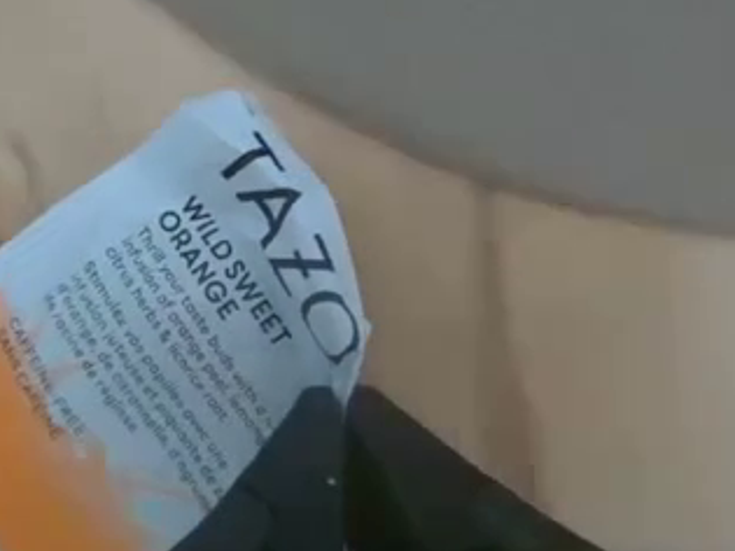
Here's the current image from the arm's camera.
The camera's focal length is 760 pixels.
- pixel [138, 486] depth estimate (millimeters): 115
- depth margin pixel [680, 416] over pixel [360, 531] (millimeters): 52
- depth reading for pixel [360, 31] (millimeters): 129
- distance from pixel [360, 531] to pixel [138, 486] (millimeters): 46
- pixel [92, 335] range from camera (millimeters): 114
